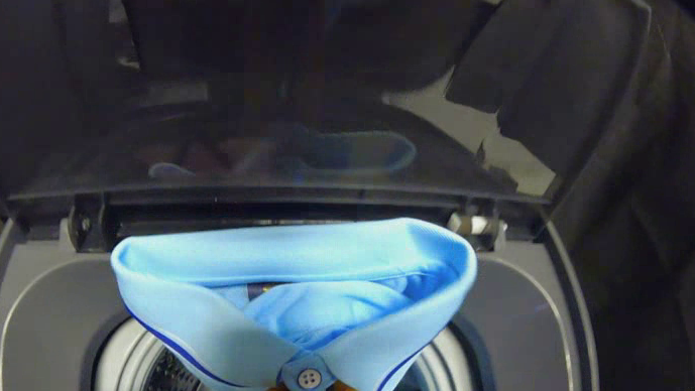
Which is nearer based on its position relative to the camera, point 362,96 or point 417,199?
point 362,96

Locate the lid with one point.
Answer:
(288, 50)

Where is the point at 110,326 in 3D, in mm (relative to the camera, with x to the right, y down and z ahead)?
(-152, 89, 156)

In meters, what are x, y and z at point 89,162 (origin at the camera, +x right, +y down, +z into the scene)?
(-0.122, -0.026, 0.125)

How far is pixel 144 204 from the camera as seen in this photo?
0.485 feet

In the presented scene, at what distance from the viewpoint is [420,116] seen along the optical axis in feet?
0.480

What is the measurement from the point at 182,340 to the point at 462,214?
0.163 m

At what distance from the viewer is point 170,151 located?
0.442ft

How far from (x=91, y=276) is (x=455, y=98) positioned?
211 mm

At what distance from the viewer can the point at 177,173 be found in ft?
0.470

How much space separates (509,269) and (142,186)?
21.1cm

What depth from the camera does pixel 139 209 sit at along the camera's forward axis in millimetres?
149

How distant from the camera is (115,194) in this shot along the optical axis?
14.0 centimetres

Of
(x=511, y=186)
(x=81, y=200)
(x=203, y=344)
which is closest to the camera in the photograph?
(x=203, y=344)

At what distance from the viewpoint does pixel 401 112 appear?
0.472 ft

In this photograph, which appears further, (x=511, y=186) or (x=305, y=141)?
(x=511, y=186)

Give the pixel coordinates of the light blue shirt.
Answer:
[294,287]

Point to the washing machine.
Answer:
(36,333)

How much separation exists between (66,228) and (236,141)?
106mm

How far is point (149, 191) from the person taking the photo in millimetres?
145
